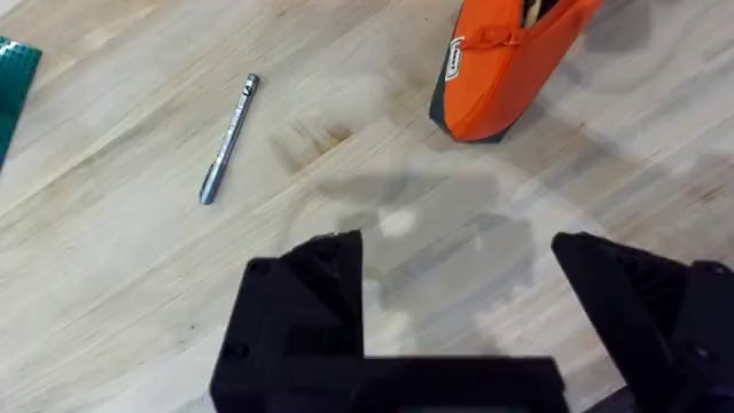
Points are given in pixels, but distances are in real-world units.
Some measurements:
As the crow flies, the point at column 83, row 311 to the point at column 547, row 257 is 19.2 inches.
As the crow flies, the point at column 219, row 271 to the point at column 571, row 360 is 14.5 inches.
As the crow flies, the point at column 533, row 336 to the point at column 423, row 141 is 8.8 inches.
